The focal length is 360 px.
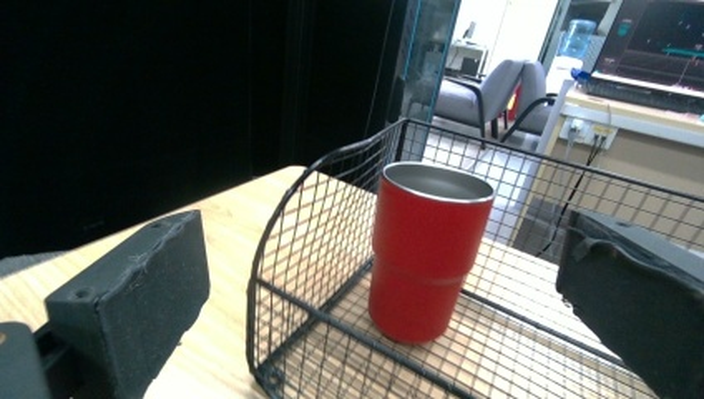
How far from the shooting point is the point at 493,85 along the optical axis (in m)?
3.079

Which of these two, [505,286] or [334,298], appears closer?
[334,298]

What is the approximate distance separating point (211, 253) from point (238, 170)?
1.090 meters

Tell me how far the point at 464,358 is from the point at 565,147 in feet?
4.349

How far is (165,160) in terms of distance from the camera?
115.9cm

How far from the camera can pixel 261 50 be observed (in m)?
1.296

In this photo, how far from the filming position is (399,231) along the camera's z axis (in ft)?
0.829

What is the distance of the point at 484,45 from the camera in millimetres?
4255

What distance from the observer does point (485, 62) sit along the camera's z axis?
431.1 cm

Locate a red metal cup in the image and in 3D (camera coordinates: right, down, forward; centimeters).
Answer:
[427,250], at (5.2, 3.5, 24.8)

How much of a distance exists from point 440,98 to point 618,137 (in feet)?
6.475

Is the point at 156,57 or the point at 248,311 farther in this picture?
the point at 156,57

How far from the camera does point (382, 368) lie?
0.277 meters

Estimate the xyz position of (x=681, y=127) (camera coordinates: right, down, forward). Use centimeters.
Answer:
(109.0, -23.8, 118.3)

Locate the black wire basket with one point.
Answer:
[317,250]

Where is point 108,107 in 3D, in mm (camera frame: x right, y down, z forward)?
(-653, -248, 965)

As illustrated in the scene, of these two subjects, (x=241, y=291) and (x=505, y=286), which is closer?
(x=241, y=291)

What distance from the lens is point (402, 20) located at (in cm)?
126.3

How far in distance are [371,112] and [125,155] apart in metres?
0.815
